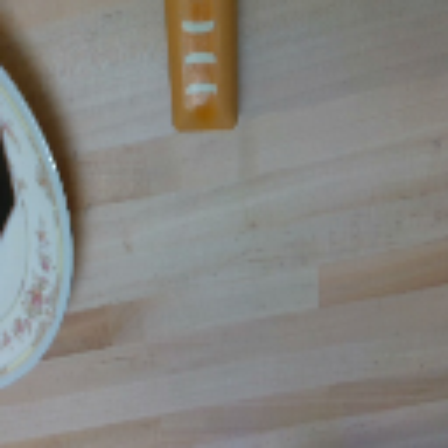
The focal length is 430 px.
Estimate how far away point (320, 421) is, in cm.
45.5
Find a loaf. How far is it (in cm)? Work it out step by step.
Pixel: (201, 64)
Opposite edges: (169, 66), (236, 66)
Apparent span = 236 - 169 = 67 px
Real span ≈ 4.6 cm
Depth = focal length · real span / apparent span = 430 · 4.6 / 67 = 29.5 cm
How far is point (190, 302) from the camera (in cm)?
39.8
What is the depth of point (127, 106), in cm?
33.0
